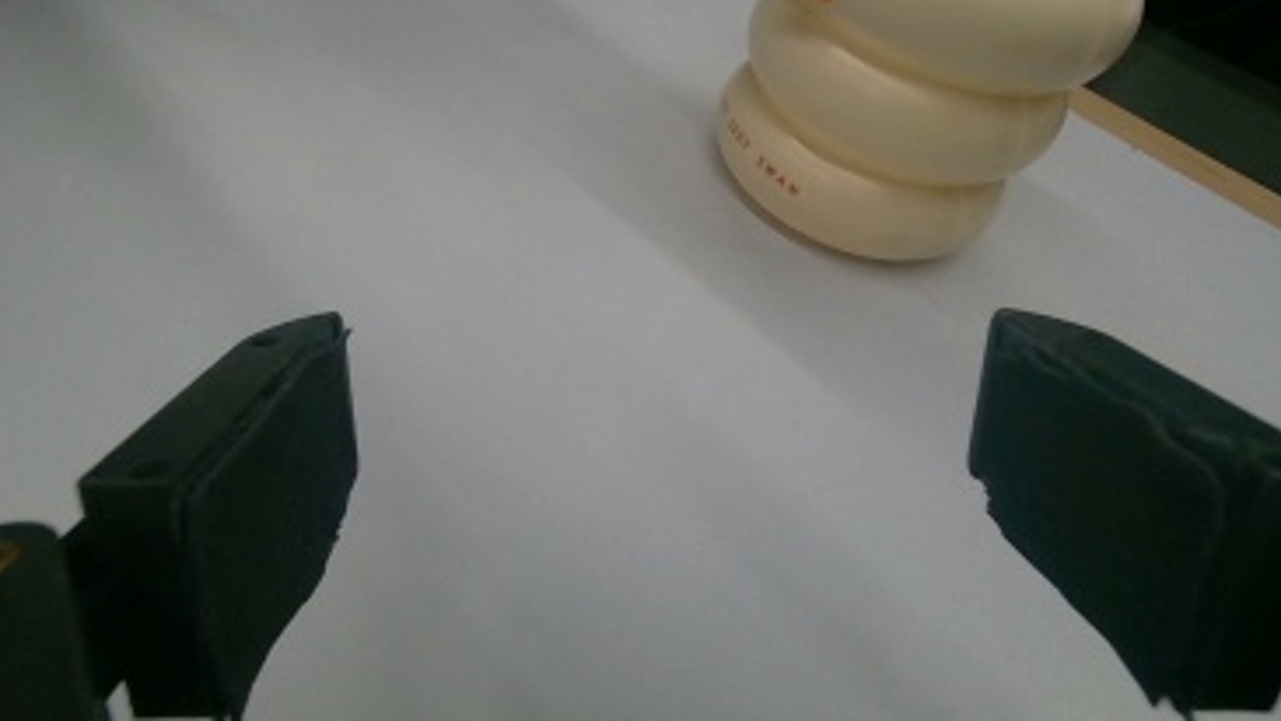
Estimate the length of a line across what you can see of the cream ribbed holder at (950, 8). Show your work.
True size ≈ 9.4 cm
Edges: (759, 8), (1062, 117)
Size in the image = √((1062 - 759)² + (117 - 8)²) = 322 px
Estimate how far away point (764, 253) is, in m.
0.249
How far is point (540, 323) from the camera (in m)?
0.207
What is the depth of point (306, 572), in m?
0.080
